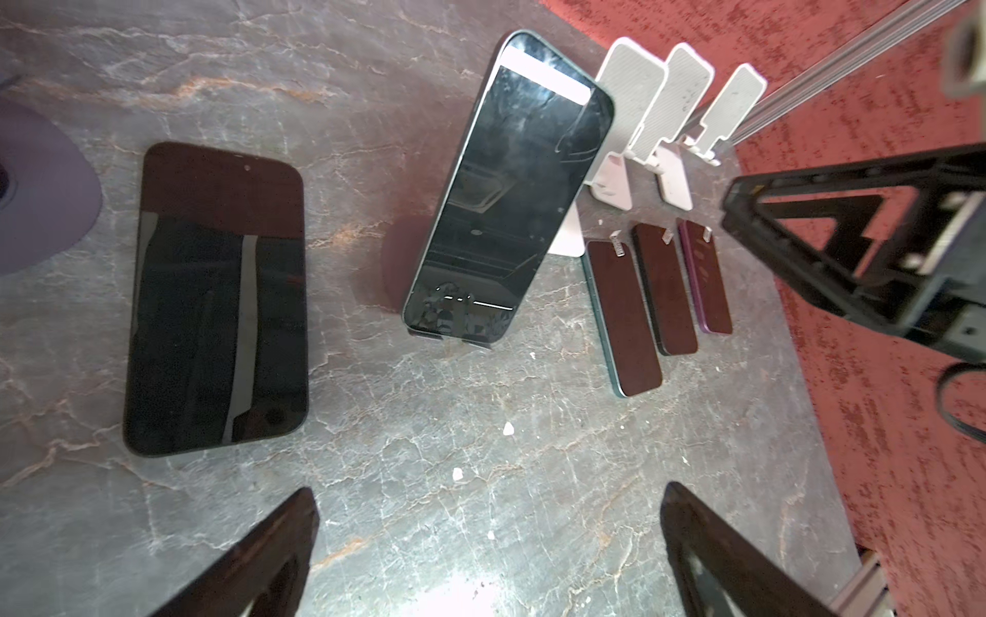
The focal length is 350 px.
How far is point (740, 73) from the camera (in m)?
0.406
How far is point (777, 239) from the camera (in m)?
0.154
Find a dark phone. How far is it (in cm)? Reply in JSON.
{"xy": [665, 294], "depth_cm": 40.2}
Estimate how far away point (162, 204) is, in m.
0.175
